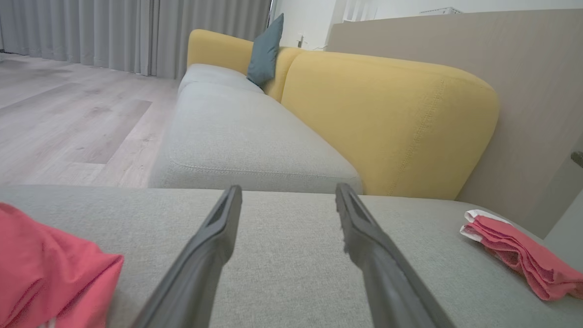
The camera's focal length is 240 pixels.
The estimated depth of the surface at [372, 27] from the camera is 51.5 in.
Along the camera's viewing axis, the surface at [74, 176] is 35.0 in out.
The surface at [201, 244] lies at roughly 2.9 in from the camera.
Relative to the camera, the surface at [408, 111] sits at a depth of 25.2 in.
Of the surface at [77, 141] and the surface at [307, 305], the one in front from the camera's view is the surface at [307, 305].
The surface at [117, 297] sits 7.4 in from the camera.
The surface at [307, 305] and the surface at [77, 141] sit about 56.4 in from each other.
